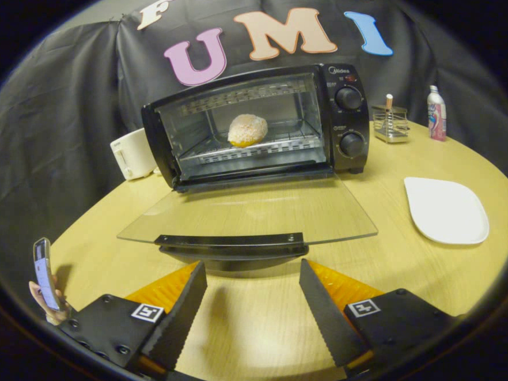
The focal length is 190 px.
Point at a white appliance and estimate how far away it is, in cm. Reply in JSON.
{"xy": [133, 154], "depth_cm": 49.2}
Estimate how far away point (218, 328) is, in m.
0.120
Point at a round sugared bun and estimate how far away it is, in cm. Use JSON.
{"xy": [247, 129], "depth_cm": 26.4}
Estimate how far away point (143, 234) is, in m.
0.259
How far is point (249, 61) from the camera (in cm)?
56.6
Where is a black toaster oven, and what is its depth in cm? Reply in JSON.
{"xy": [341, 120], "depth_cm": 22.2}
